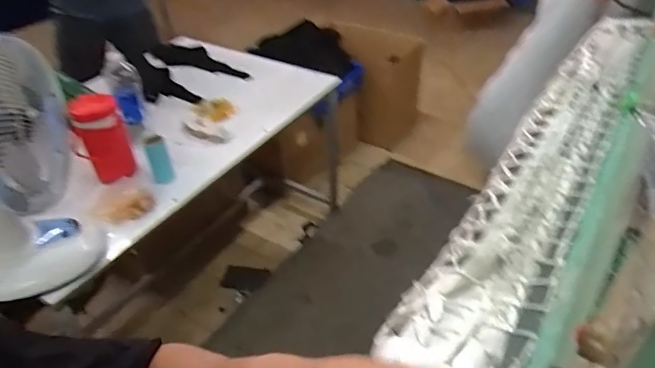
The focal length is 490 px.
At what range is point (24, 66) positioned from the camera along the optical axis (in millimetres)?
988

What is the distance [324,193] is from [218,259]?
2.070 feet

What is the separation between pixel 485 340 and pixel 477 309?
0.158 feet

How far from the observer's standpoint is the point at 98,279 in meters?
2.023

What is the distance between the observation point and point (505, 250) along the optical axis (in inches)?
31.58

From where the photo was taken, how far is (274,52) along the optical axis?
267.2 centimetres

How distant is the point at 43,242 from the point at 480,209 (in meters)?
1.083

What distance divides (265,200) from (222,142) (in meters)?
0.951

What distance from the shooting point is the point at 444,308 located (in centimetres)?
74.9

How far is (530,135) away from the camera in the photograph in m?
1.060

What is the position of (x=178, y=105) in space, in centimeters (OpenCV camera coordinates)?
(-58.6, -30.9, 190.9)

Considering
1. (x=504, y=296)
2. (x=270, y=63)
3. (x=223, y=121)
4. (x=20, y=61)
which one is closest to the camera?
(x=504, y=296)

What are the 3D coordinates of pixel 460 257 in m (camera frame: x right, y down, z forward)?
(0.219, 0.121, 0.799)

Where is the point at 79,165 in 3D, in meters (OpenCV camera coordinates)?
(-0.739, -0.056, 1.445)

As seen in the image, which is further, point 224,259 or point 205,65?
point 224,259

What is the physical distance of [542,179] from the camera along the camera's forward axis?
0.948 metres

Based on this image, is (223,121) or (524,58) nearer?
(223,121)

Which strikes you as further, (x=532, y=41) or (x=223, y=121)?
(x=532, y=41)

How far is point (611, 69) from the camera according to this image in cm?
131.3

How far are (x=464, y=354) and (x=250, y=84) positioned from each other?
1.626 meters

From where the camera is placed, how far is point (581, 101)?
116.8cm

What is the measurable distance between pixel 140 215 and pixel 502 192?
0.941 metres

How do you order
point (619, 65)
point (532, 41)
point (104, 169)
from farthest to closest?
point (532, 41) > point (104, 169) > point (619, 65)
